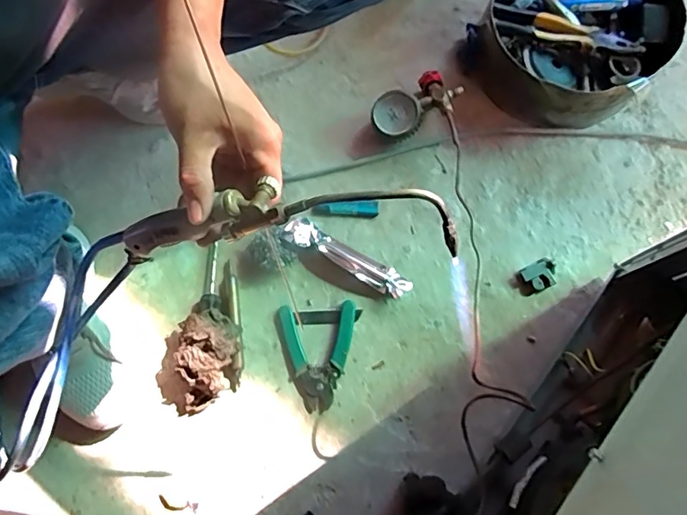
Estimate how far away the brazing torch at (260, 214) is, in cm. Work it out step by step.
Opposite edges: (128, 226), (454, 220)
Real size across the line of sight ≈ 24.1 cm
Size in pixels = √((454 - 128)² + (226 - 220)²) = 326 px
Focal length ≈ 500 px
Distance from the camera = focal length · real size / size in pixels = 500 · 24.1 / 326 = 37.0 cm
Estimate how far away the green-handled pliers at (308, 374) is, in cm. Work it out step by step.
Opposite edges: (319, 310), (320, 414)
Real size across the line of sight ≈ 12.9 cm
Size in pixels = √((320 - 319)² + (414 - 310)²) = 104 px
Distance from the camera = focal length · real size / size in pixels = 500 · 12.9 / 104 = 62.0 cm
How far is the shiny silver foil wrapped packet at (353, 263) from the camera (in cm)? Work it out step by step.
Opposite edges: (280, 225), (410, 291)
Real size across the line of sight ≈ 18.8 cm
Size in pixels = √((410 - 280)² + (291 - 225)²) = 146 px
Distance from the camera = focal length · real size / size in pixels = 500 · 18.8 / 146 = 64.4 cm
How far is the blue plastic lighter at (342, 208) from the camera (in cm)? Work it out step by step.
Opposite edges: (313, 209), (379, 209)
Real size across the line of sight ≈ 8.8 cm
Size in pixels = 379 - 313 = 66 px
Distance from the camera = focal length · real size / size in pixels = 500 · 8.8 / 66 = 66.7 cm
